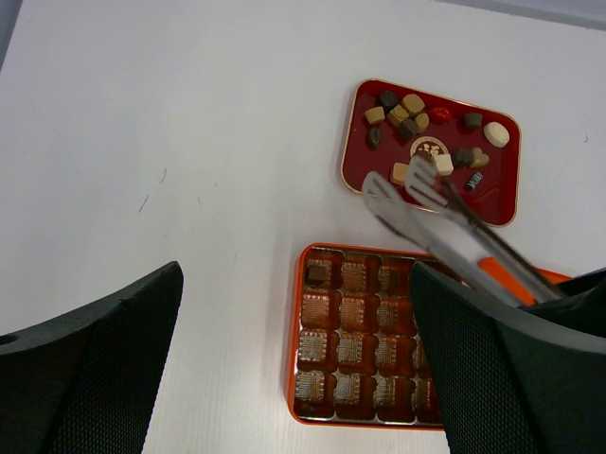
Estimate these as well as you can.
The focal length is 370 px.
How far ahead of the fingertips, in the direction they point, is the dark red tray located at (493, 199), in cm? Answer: 26.6 cm
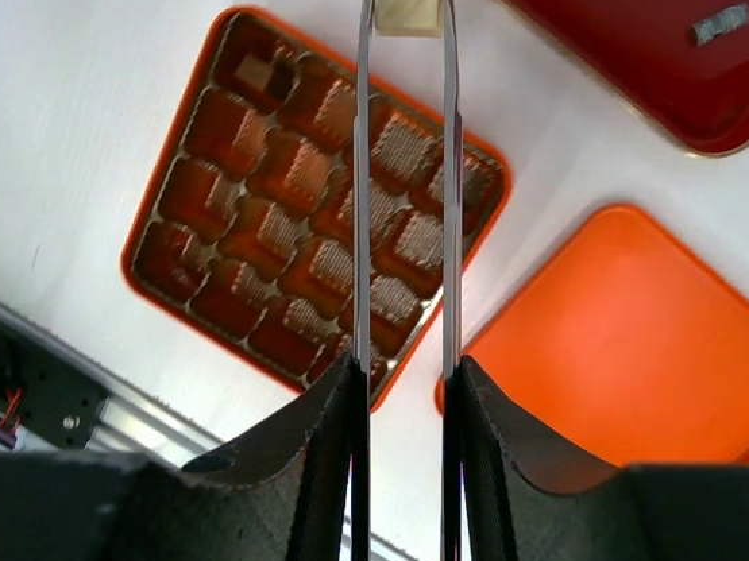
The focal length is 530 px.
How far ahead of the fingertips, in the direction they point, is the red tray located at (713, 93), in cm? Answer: 19.6 cm
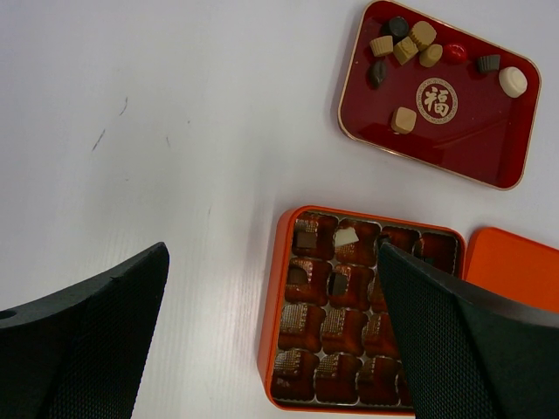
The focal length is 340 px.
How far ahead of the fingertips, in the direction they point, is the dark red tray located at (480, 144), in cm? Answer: 24.1 cm
